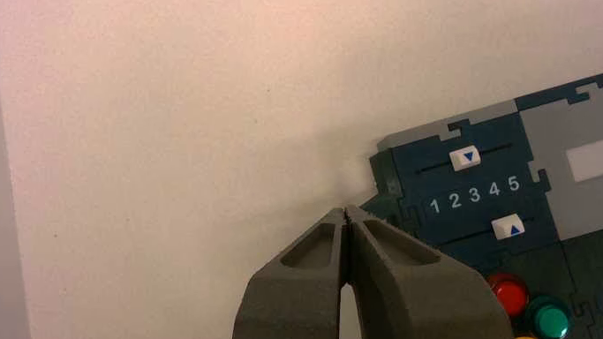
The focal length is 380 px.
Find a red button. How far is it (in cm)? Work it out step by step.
Pixel: (508, 288)
Endpoints: (499, 273), (523, 310)
Size in the image = sqrt((523 - 499)^2 + (310 - 273)^2) = 44 px
Real size ≈ 2.9 cm
Depth = focal length * real size / size in the image = 380 * 2.9 / 44 = 25.0 cm
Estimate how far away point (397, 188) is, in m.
0.282
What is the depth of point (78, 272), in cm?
38.0
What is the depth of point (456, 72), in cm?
37.1
